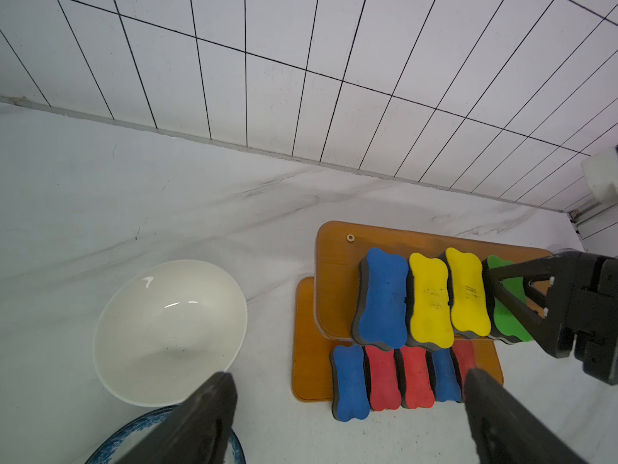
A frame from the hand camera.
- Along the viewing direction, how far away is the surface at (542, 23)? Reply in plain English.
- The z-distance from the camera to the surface at (542, 23) is 287 mm.
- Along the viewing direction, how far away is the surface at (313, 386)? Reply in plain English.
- The z-distance from the camera to the surface at (313, 386) is 289 mm.
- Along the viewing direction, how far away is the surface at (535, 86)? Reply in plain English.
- The z-distance from the camera to the surface at (535, 86) is 348 mm.
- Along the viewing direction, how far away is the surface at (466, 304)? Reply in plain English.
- The z-distance from the camera to the surface at (466, 304) is 197 mm.
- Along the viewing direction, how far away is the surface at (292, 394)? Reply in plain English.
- The z-distance from the camera to the surface at (292, 394) is 290 mm.
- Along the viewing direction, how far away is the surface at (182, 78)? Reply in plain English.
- The z-distance from the camera to the surface at (182, 78) is 380 mm.
